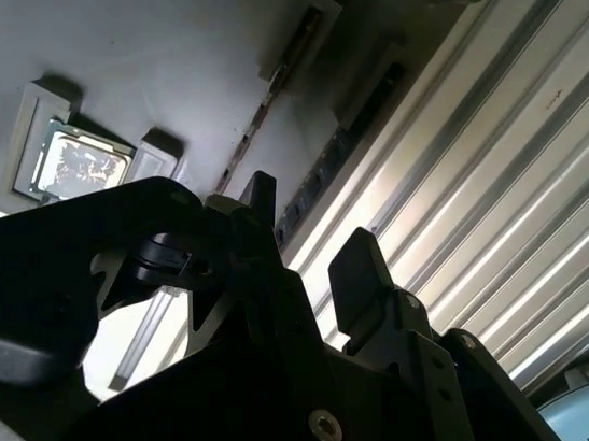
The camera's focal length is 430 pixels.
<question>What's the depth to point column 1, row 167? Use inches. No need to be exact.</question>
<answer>About 8 in from the camera.</answer>
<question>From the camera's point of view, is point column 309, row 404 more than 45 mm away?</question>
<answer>Yes.</answer>
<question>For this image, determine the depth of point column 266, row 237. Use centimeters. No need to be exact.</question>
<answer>Close to 11 cm.</answer>
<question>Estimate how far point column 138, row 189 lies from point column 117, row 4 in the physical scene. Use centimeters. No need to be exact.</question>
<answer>10 cm or so.</answer>
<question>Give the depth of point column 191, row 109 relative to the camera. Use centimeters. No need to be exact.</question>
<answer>Roughly 18 cm from the viewpoint.</answer>
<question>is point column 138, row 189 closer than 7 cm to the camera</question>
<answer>No.</answer>
